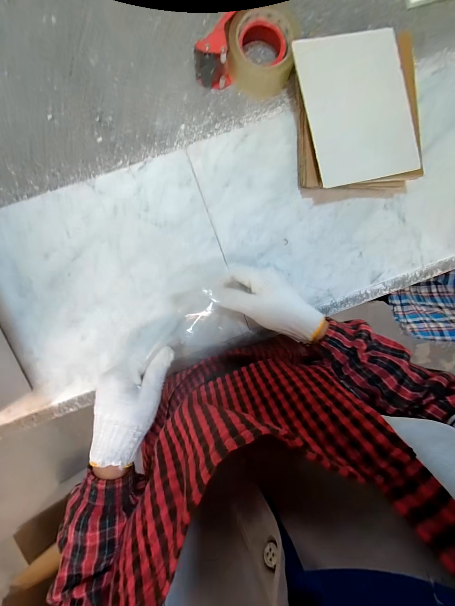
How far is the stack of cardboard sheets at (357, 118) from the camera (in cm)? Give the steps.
Edge pixels: (356, 32), (356, 188)
Physical span ≈ 23.1 cm
Span in the image = 188 - 32 = 156 px
Focal length ≈ 260 px
Depth = focal length * physical span / span in the image = 260 * 23.1 / 156 = 38.5 cm
